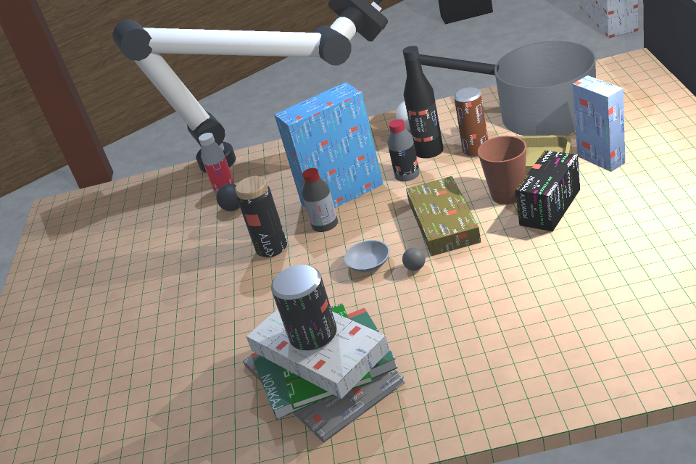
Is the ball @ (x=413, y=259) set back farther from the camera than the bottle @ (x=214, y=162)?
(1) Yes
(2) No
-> 2
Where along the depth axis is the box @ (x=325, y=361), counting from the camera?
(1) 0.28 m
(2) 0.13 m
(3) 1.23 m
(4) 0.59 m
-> 3
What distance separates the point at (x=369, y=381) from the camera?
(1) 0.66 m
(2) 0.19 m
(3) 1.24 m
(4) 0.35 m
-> 3
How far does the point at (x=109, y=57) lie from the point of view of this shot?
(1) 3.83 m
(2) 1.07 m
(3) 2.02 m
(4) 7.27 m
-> 1
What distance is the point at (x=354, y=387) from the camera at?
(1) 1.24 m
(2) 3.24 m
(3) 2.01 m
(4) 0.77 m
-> 1
